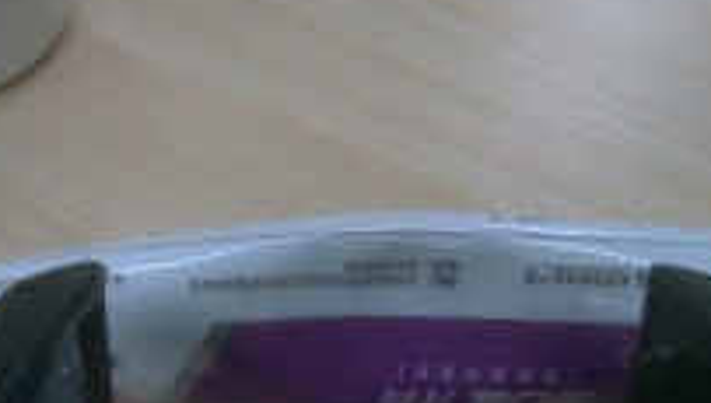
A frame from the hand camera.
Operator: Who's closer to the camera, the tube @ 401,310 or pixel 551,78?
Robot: Should be the tube @ 401,310.
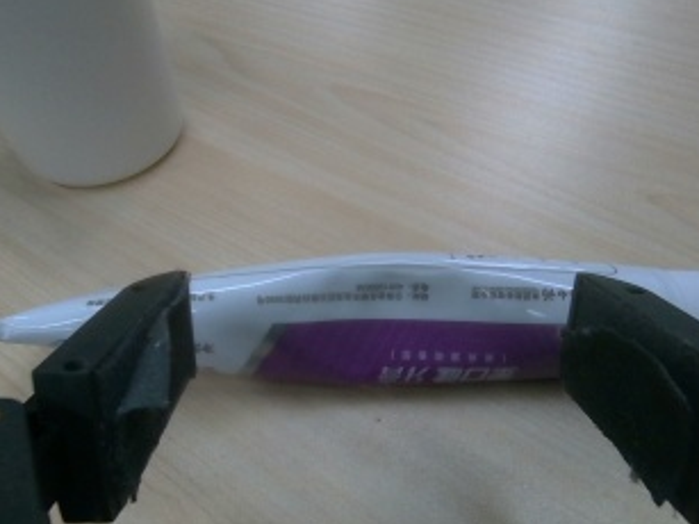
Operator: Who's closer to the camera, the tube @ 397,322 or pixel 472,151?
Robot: Should be the tube @ 397,322.
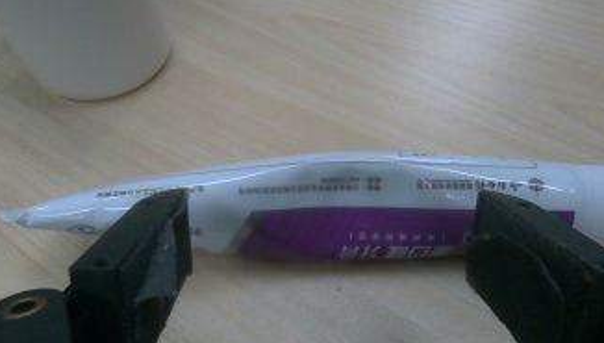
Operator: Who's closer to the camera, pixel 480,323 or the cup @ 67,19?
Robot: Should be pixel 480,323.
